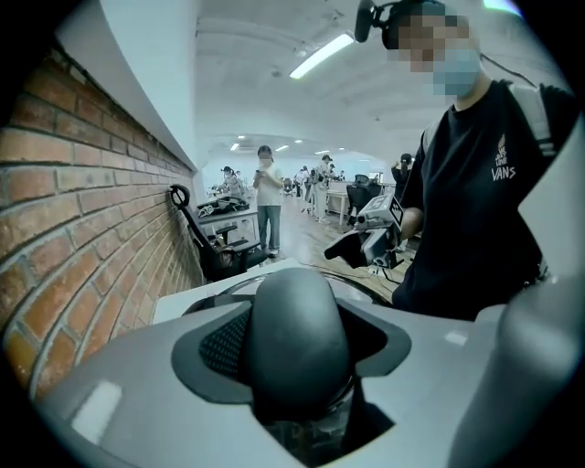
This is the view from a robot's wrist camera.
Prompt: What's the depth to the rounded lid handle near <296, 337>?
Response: 2.9 inches.

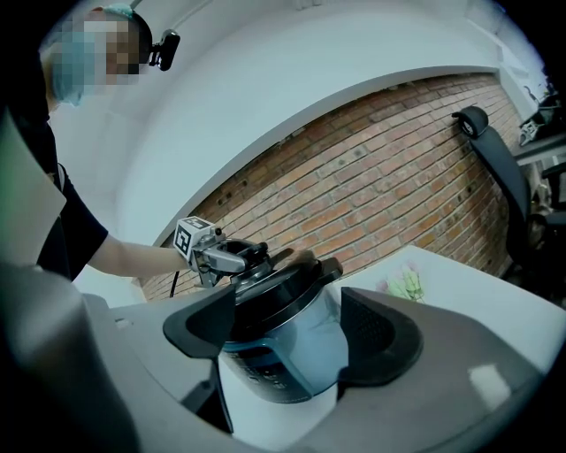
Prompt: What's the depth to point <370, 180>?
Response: 19.0 inches.

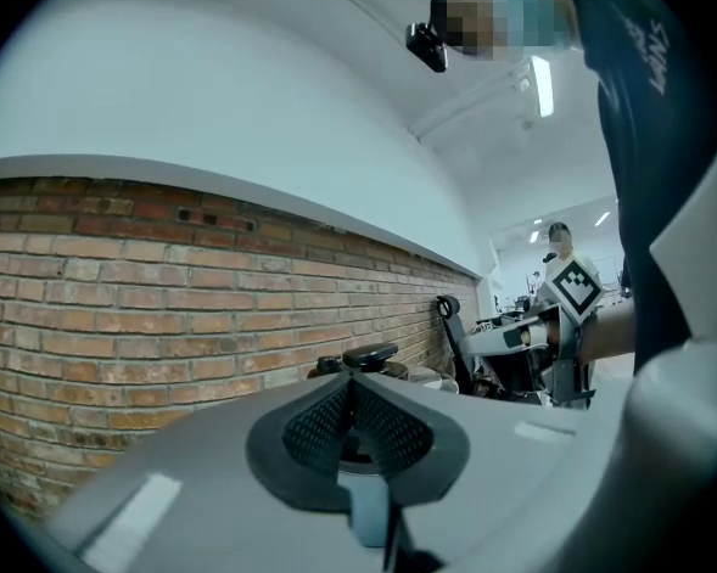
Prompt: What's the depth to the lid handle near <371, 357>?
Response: 9.9 inches.

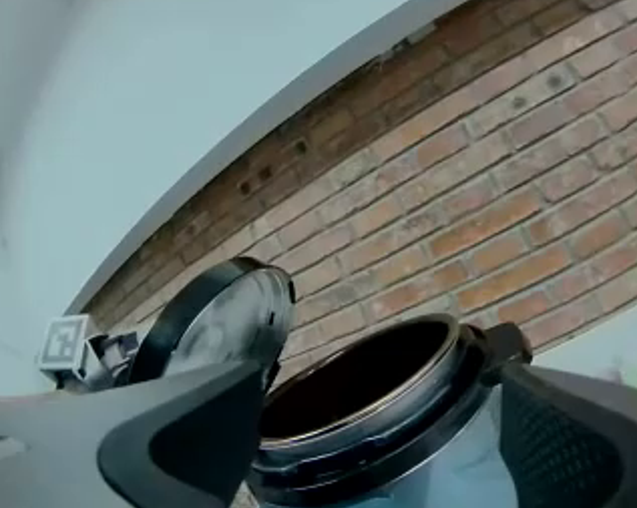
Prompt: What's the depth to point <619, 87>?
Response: 13.3 inches.

